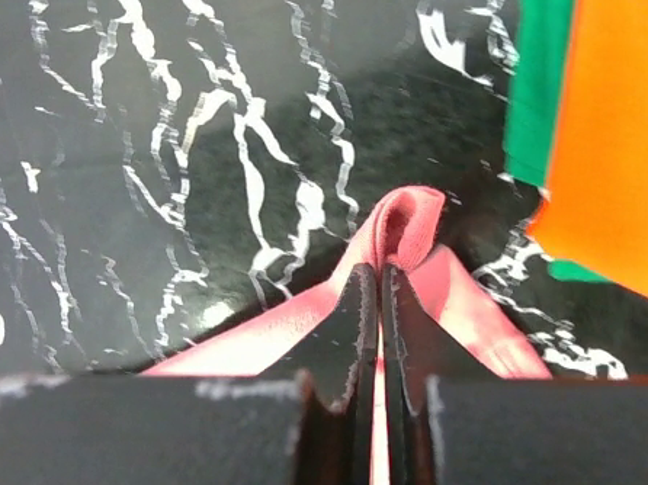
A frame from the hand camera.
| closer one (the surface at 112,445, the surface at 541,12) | The surface at 112,445 |
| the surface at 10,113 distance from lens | 0.308 m |
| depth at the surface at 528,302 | 0.223 m |
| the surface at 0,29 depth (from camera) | 0.299 m |
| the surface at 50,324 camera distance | 0.329 m |
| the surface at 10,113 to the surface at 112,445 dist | 0.322 m |
